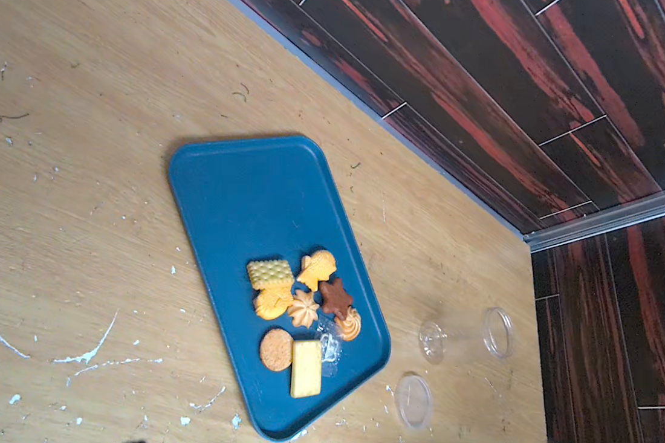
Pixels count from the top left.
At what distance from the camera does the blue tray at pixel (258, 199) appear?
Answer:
approximately 48.5 centimeters
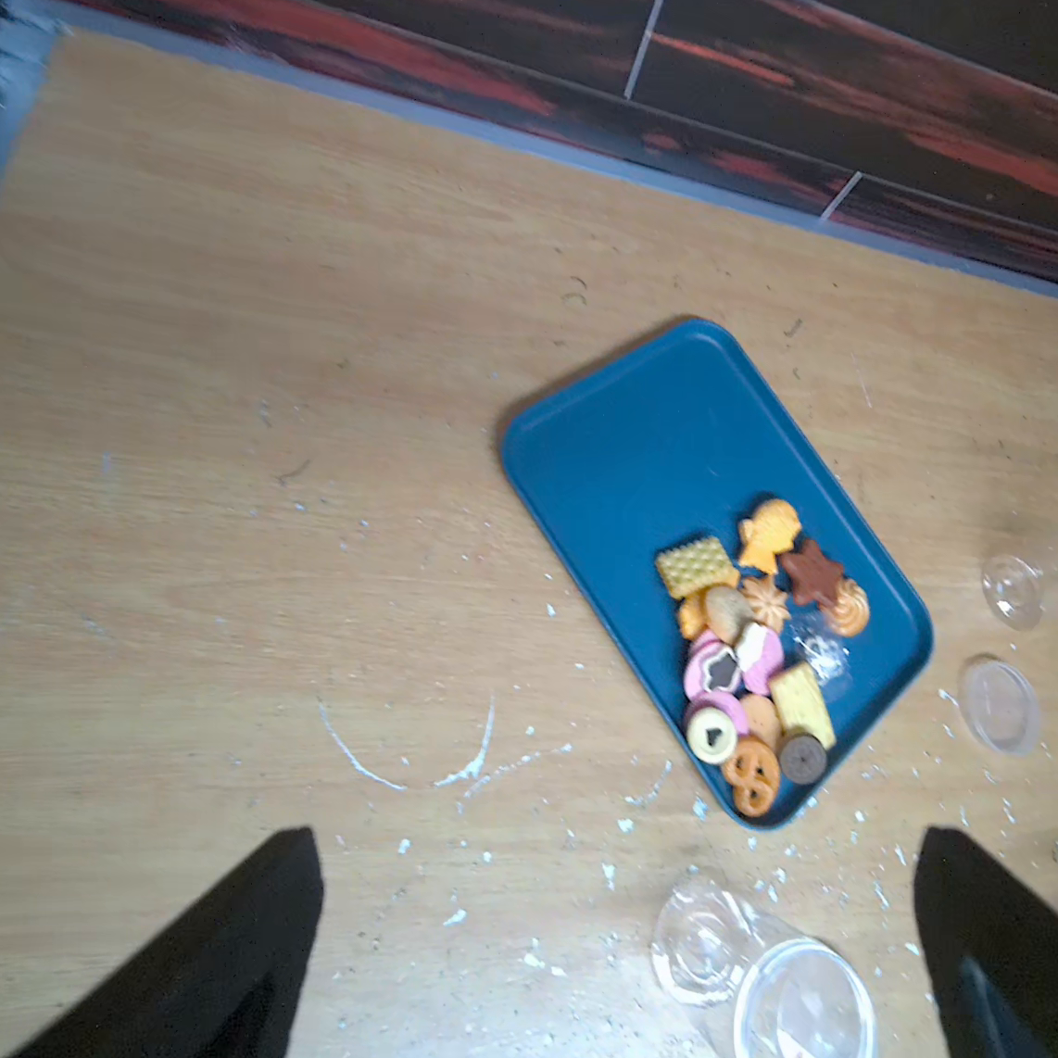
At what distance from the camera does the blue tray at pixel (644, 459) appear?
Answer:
approximately 46.0 centimeters
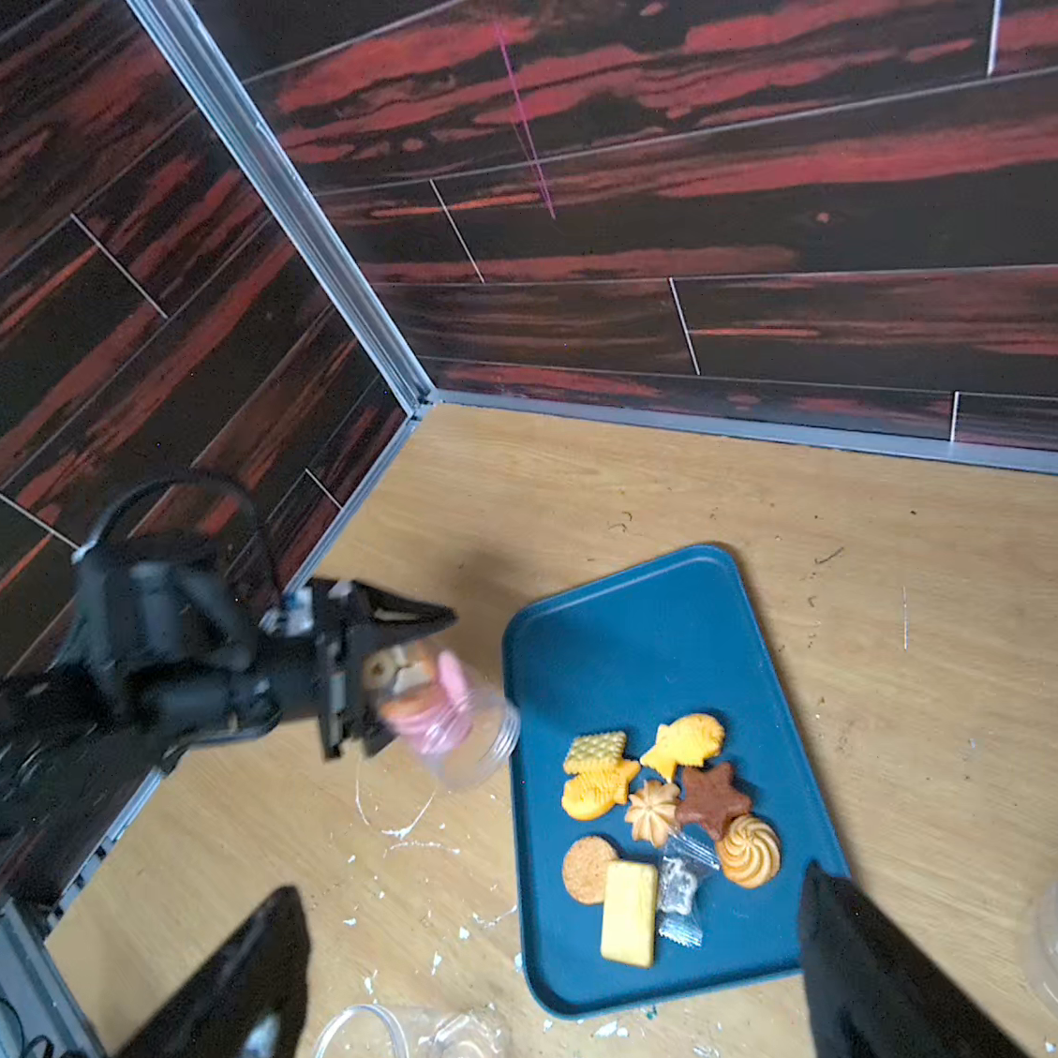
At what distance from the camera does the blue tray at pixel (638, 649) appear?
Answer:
approximately 53.7 centimeters
